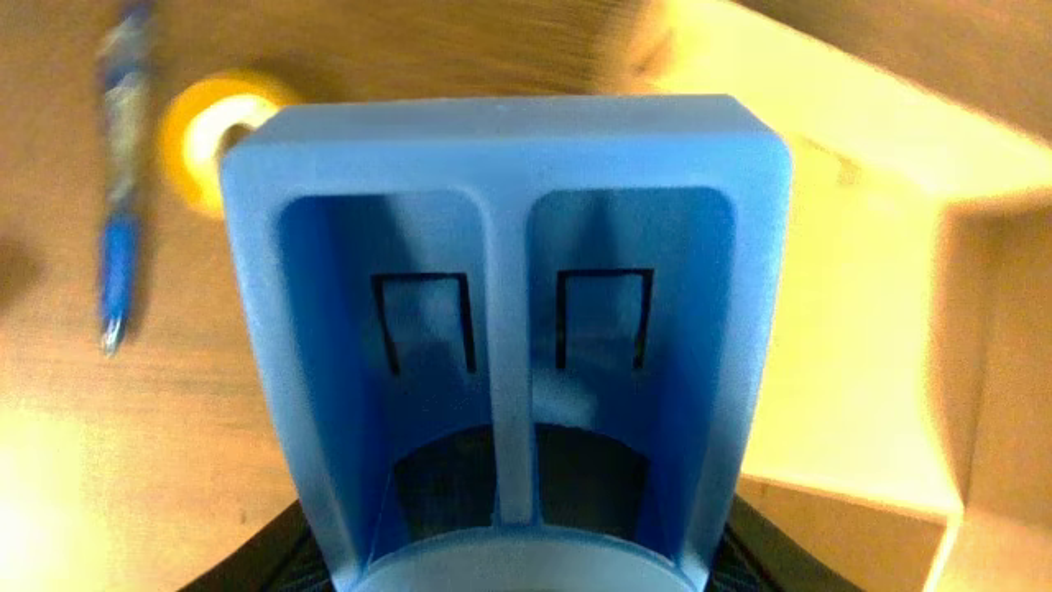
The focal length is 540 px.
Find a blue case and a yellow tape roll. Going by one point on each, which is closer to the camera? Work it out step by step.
Blue case: at (510, 252), depth ~ 5.2 cm
Yellow tape roll: at (239, 97), depth ~ 21.2 cm
Compare the depths: 5.2 < 21.2
Answer: blue case
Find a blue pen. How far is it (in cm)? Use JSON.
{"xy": [125, 46], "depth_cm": 21.6}
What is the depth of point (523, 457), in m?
0.061
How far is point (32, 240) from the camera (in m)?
0.222
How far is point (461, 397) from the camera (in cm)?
7.2
